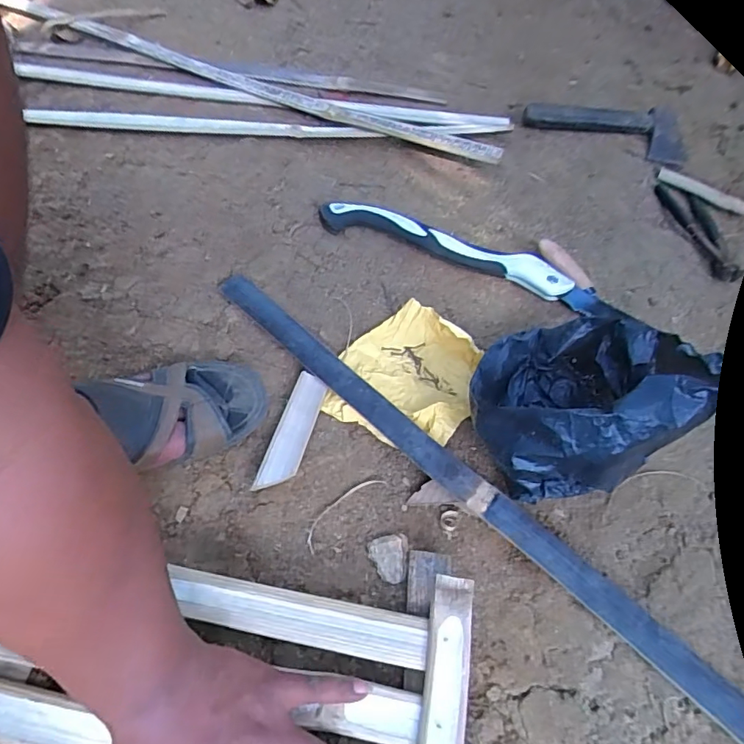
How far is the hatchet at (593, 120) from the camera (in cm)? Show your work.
Opposite edges: (524, 108), (686, 154)
Real size: about 28.0 cm
Size in the image = sqrt((686 - 524)^2 + (154 - 108)^2) = 168 px
Focal length: about 520 px
Depth = focal length * real size / size in the image = 520 * 28.0 / 168 = 86.7 cm
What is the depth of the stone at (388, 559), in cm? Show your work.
Opposite edges: (392, 534), (392, 585)
Real size: about 4.5 cm
Size in the image = 585 - 534 = 51 px
Depth = focal length * real size / size in the image = 520 * 4.5 / 51 = 45.9 cm
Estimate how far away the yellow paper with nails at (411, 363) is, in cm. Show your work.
Opposite edges: (338, 354), (469, 417)
Real size: about 15.4 cm
Size in the image = sqrt((469 - 338)^2 + (417 - 354)^2) = 145 px
Depth = focal length * real size / size in the image = 520 * 15.4 / 145 = 55.2 cm
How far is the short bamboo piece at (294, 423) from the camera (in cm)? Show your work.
Opposite edges: (311, 374), (261, 490)
Real size: about 12.4 cm
Size in the image = sqrt((311 - 261)^2 + (490 - 374)^2) = 126 px
Depth = focal length * real size / size in the image = 520 * 12.4 / 126 = 51.2 cm
